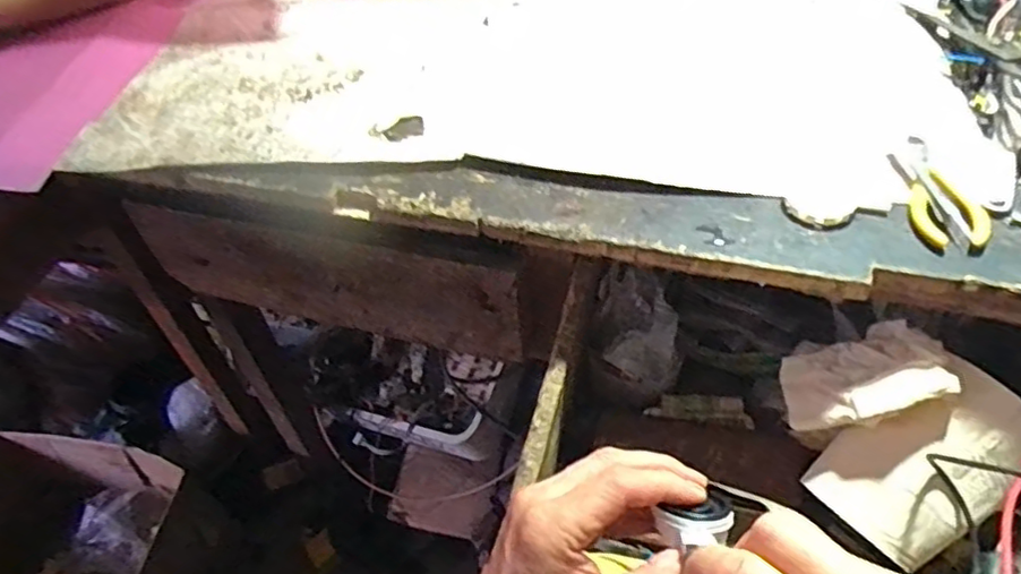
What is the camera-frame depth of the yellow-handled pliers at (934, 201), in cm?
43.7
